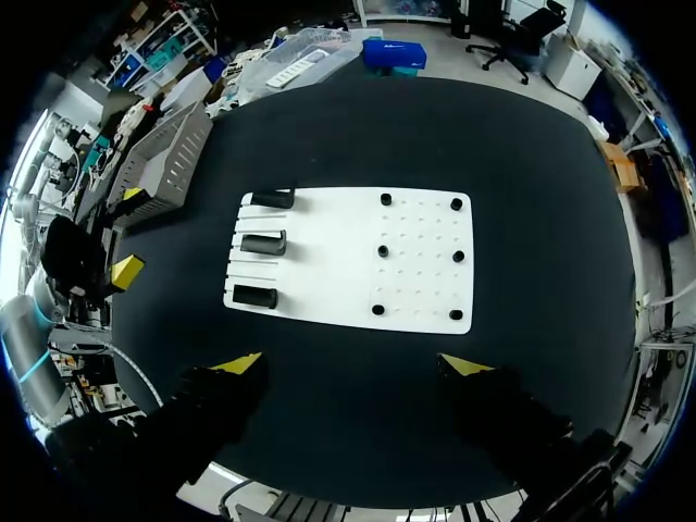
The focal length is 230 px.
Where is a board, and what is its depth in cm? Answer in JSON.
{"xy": [359, 262], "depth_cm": 24.3}
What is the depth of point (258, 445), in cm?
23.6
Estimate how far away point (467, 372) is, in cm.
7.7
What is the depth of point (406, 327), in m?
0.225
